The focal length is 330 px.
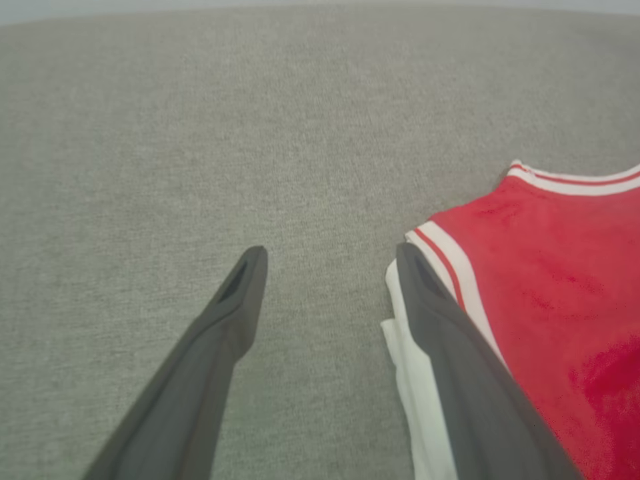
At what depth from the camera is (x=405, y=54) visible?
26.6cm

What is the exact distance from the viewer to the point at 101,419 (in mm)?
149

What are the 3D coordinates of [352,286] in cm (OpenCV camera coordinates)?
(1.7, 2.4, 17.1)

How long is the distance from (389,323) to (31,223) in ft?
0.67

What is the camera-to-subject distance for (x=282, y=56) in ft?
0.86

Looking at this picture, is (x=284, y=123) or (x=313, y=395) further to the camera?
(x=284, y=123)

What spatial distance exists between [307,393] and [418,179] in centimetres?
13.8

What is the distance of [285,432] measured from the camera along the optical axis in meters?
0.15

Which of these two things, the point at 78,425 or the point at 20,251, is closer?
the point at 78,425

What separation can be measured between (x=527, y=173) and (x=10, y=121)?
349 millimetres

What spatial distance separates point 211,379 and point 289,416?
0.10 meters

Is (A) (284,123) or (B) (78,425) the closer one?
(B) (78,425)

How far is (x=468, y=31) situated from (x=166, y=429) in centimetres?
37.4

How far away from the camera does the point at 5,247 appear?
0.18m

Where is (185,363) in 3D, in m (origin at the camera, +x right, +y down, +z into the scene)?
(-0.027, 0.025, 0.069)

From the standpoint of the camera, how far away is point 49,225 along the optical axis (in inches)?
7.42

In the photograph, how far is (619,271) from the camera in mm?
164

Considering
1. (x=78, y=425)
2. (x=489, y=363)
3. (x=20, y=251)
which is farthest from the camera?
(x=20, y=251)

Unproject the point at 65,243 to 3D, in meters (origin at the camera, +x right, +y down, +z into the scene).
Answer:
(-0.138, 0.002, 0.184)

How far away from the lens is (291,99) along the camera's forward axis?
23.5cm

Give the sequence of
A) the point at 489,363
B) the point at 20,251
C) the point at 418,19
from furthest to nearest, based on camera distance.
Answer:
the point at 418,19 > the point at 20,251 > the point at 489,363

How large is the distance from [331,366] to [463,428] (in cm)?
10.2

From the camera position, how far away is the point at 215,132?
0.22m
